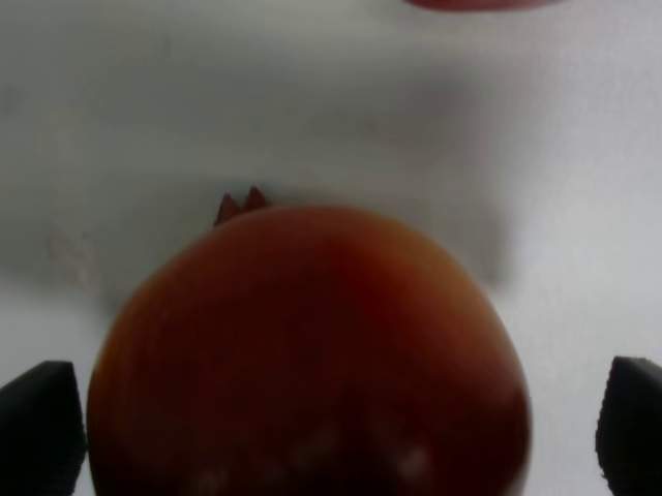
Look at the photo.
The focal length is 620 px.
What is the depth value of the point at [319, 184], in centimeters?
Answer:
13.3
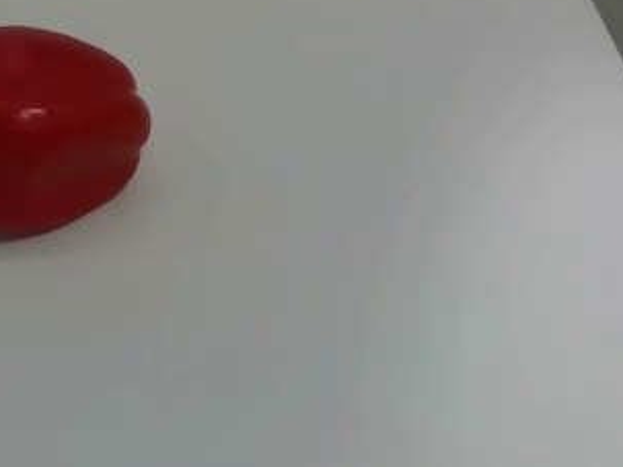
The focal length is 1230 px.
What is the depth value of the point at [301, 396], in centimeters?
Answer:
47.4
